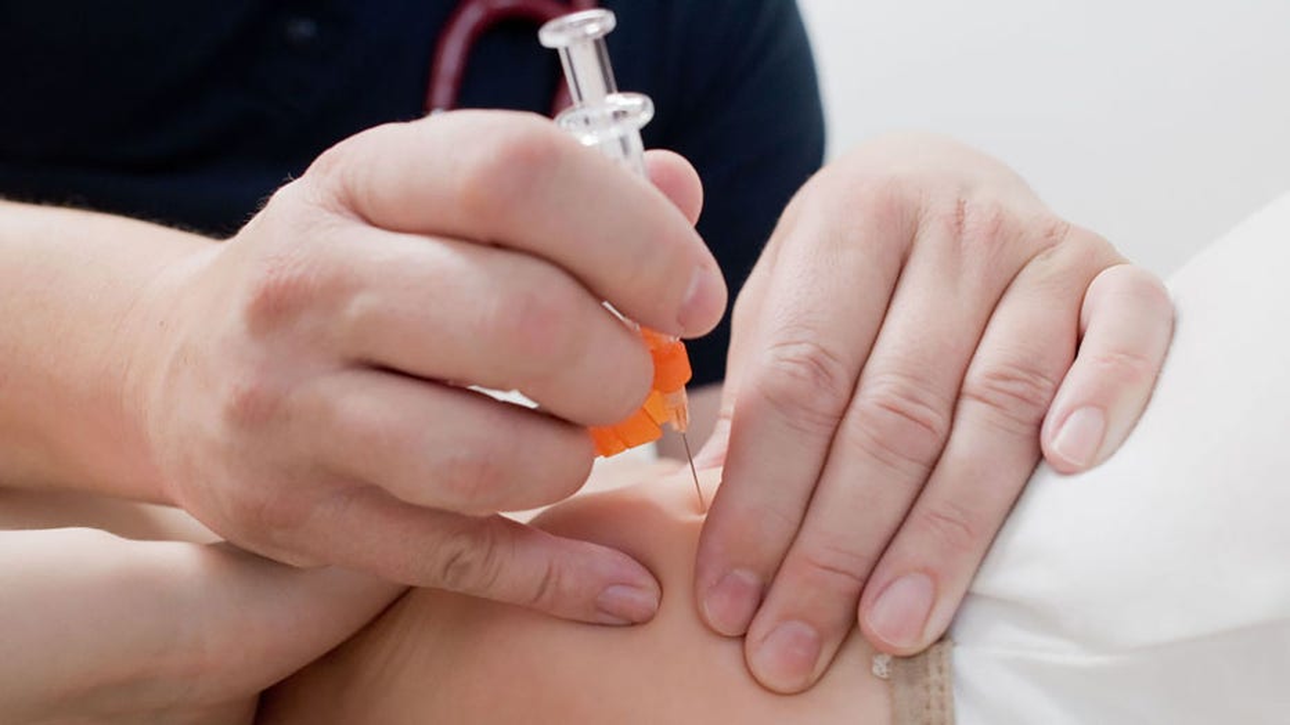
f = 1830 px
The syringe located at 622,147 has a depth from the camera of 15 inches.
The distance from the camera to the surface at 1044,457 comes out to 16 inches.
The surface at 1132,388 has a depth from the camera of 15 inches.
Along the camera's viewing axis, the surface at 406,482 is 14 inches out.
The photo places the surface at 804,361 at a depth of 16 inches.
